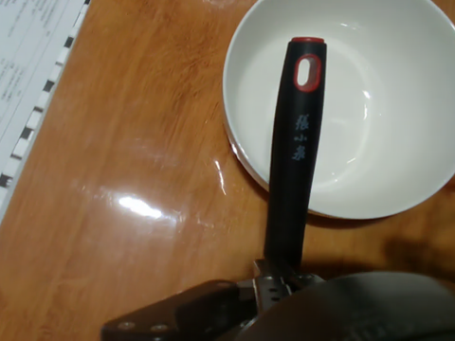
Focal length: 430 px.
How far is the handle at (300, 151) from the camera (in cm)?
23.9
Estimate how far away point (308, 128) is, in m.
0.229
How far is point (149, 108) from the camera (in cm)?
38.3
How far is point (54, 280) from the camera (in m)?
0.358
